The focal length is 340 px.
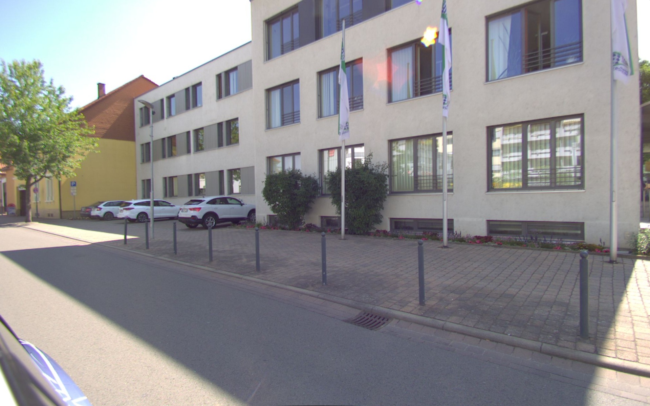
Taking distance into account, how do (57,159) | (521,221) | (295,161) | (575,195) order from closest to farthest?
(575,195)
(521,221)
(295,161)
(57,159)

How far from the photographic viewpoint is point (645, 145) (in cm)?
805

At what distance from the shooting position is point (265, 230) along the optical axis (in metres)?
14.5

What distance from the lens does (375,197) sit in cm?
1117

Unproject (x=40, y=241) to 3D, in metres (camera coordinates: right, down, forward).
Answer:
(-11.47, 1.57, 13.85)

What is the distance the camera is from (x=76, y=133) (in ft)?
77.7

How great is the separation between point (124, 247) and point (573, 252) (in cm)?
1269

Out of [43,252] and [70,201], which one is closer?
[43,252]

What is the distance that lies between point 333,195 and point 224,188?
13322 mm

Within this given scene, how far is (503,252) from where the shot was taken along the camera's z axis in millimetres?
8186

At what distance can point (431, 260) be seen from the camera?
24.8 ft

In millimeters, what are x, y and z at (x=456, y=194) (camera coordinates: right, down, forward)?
(4360, -234, 10793)

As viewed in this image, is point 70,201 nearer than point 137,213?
No

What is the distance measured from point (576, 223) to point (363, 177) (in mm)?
5963

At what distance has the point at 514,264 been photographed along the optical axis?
6.94 meters

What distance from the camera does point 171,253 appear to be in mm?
9688

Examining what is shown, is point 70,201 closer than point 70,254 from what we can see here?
No

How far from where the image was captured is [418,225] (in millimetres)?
11906

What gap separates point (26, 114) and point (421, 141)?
2687 centimetres

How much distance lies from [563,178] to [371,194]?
210 inches

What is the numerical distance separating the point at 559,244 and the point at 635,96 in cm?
384

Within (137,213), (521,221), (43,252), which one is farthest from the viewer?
(137,213)

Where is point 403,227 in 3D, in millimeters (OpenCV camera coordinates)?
(3226, 965, 13135)
